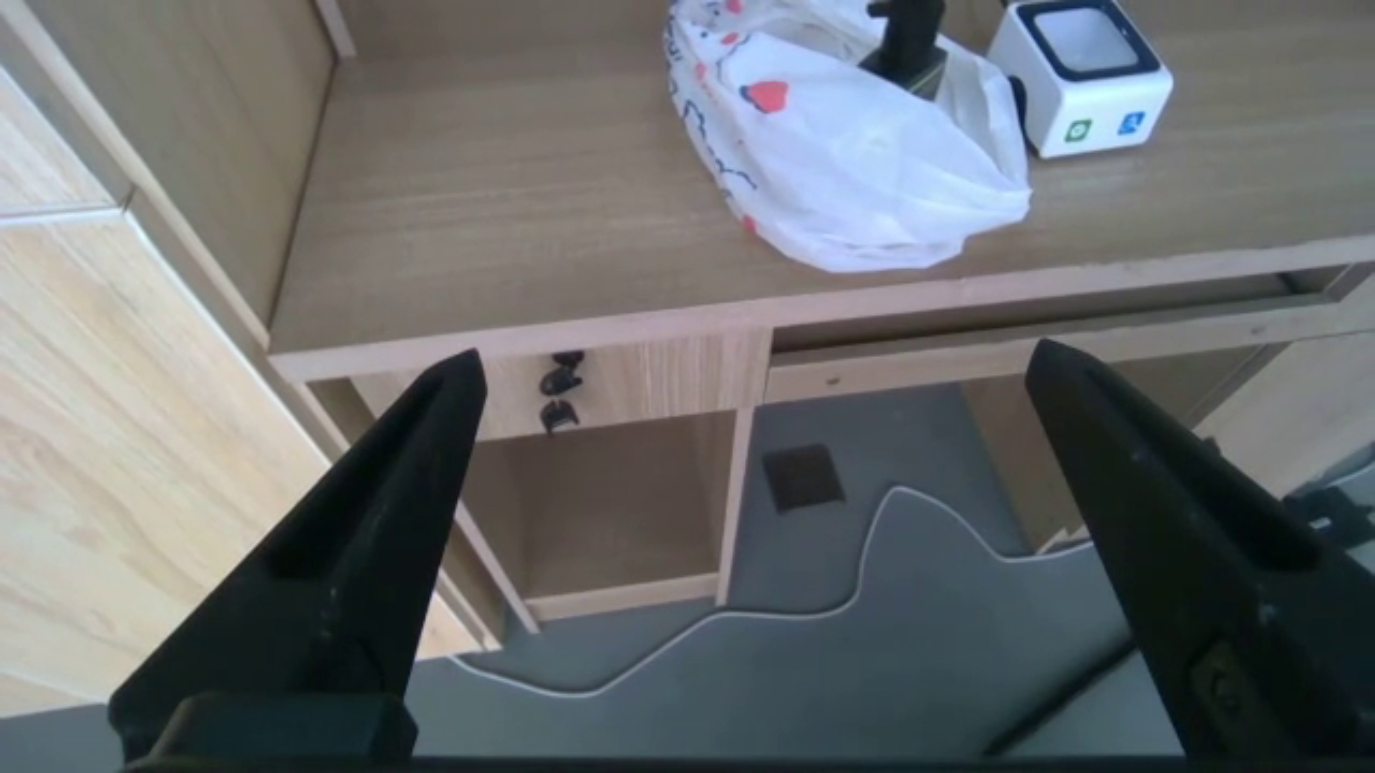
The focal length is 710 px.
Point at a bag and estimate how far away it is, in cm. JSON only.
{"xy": [862, 129], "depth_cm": 40.4}
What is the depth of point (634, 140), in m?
0.539
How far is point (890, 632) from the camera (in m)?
1.018
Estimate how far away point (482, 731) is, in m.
0.941
